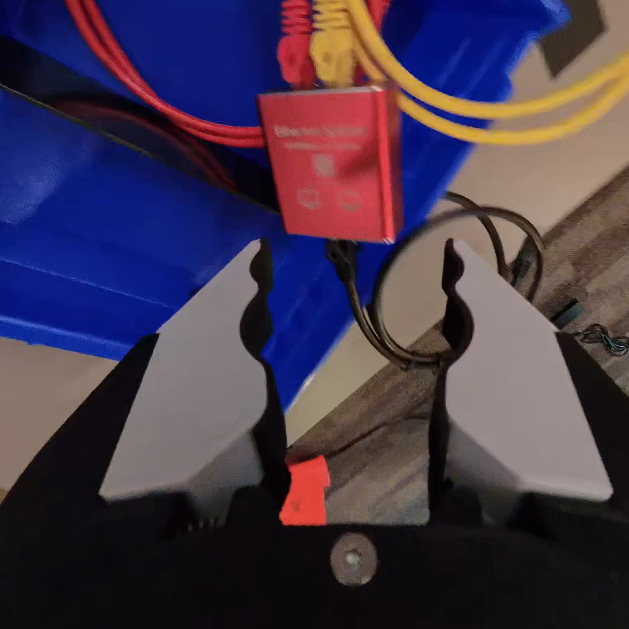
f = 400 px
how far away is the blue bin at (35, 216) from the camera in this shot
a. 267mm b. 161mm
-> a
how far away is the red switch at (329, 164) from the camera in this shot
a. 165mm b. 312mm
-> a
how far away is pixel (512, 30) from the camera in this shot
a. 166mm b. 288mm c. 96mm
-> a
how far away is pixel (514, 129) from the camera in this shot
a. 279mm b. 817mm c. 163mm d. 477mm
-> a
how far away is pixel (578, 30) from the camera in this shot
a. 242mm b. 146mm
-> a
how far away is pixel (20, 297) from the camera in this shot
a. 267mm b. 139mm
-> a
